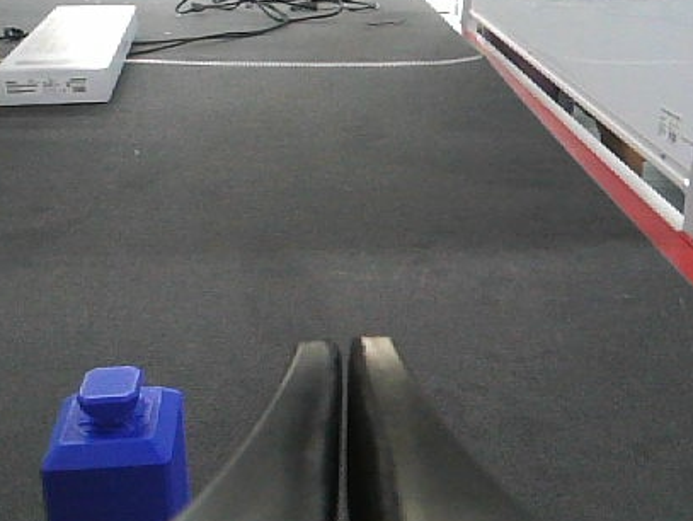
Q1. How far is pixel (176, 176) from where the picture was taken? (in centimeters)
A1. 79.2 centimeters.

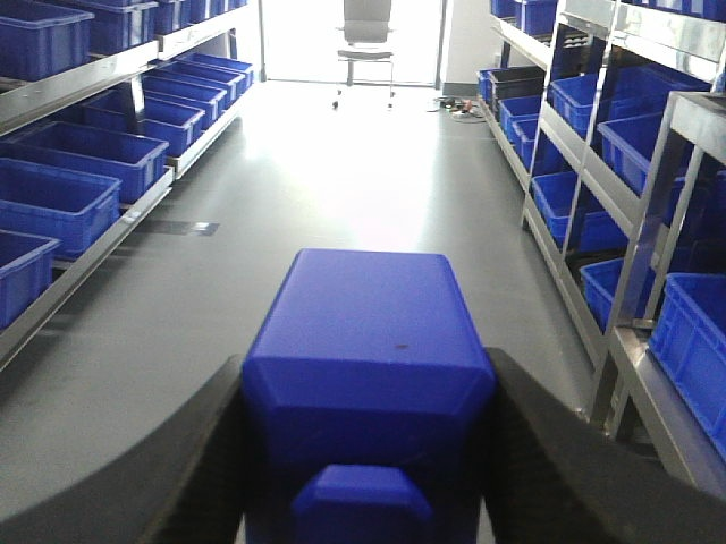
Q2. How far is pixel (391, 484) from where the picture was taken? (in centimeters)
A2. 8.6 centimeters.

